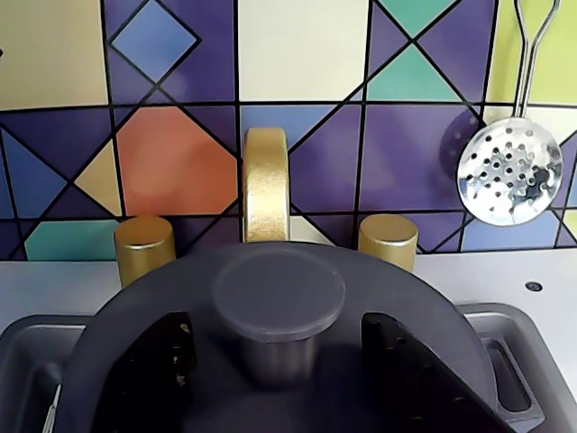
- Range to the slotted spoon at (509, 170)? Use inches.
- approx. 10.3 inches
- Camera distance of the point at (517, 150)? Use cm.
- approx. 26.0 centimeters
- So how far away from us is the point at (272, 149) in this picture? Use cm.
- approx. 20.3 centimeters
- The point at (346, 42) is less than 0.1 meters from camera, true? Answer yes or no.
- no
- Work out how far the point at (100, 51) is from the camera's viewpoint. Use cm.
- approx. 23.8 centimeters
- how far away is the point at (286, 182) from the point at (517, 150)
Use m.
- approx. 0.120 meters
